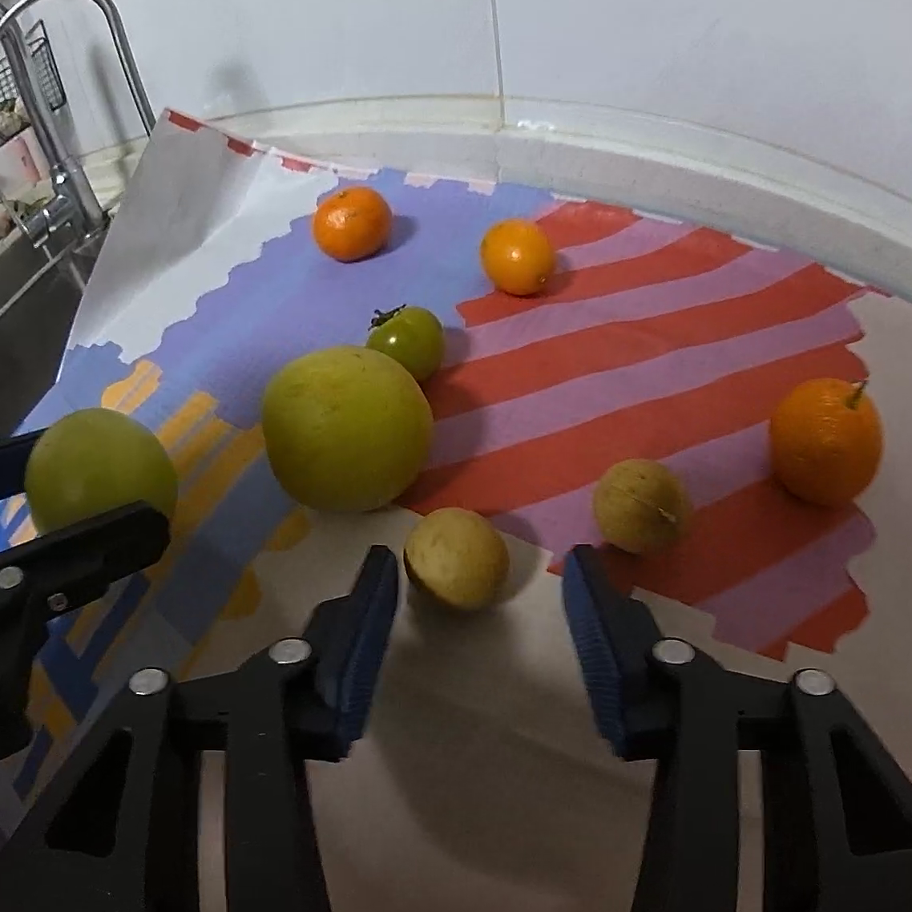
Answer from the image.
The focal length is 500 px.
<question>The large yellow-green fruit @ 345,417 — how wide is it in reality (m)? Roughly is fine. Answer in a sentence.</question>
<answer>It measures about 0.05 m.</answer>
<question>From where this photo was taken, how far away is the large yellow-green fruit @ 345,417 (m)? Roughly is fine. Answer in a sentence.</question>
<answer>The large yellow-green fruit @ 345,417 sits about 0.12 m away.</answer>
